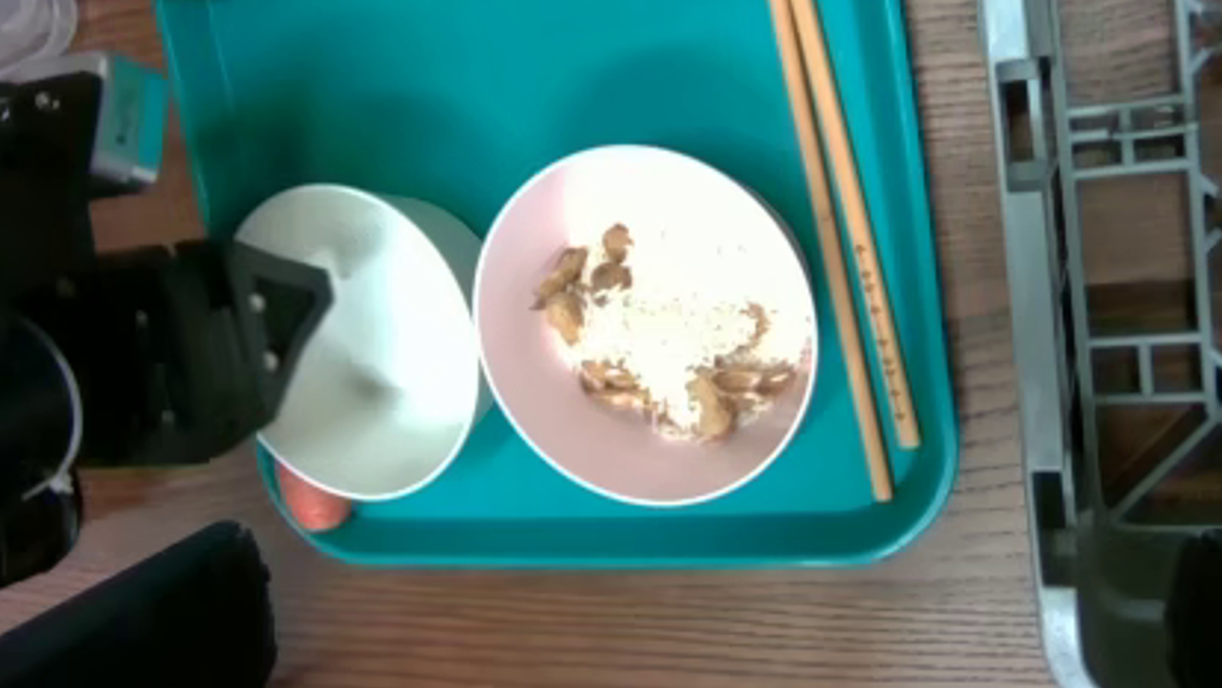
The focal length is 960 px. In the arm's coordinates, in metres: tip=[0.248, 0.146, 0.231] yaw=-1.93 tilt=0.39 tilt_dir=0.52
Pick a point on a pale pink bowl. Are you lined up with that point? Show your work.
Pale pink bowl: pixel (641, 187)
Going straight down, the gripper lands at: (942, 211)
Offset right in the image ≈ -0.101 m
Offset up in the image ≈ 0.006 m
Image right, in the arm's axes = (cos(yaw), sin(yaw)) = (cos(-1.93), sin(-1.93)) = (-0.352, -0.936)
Image up, in the arm's axes = (-sin(yaw), cos(yaw)) = (0.936, -0.352)
Move = offset right * image right + offset up * image up = -0.101 * (-0.352, -0.936) + 0.006 * (0.936, -0.352) = (0.041, 0.092) m
Goal = tip + move = (0.248, 0.146) + (0.041, 0.092) = (0.289, 0.238) m
Distance to move = sqrt(0.041^2 + 0.092^2) = 0.101 m
Lined up (within 0.02 m)? 0.101 >= 0.02, so no
